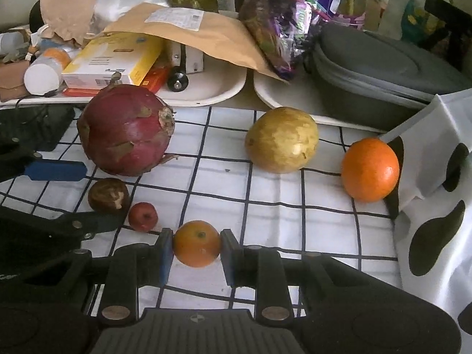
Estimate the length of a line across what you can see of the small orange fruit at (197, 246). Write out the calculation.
Real size: about 2.4 cm
Edge pixels: (197, 220), (197, 268)
Size in pixels = 268 - 220 = 48 px
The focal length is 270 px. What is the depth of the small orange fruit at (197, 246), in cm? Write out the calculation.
Distance from the camera = focal length * real size / size in pixels = 270 * 2.4 / 48 = 13.5 cm
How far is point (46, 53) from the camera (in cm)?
30.2
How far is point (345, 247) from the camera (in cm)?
17.5
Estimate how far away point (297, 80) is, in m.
0.278
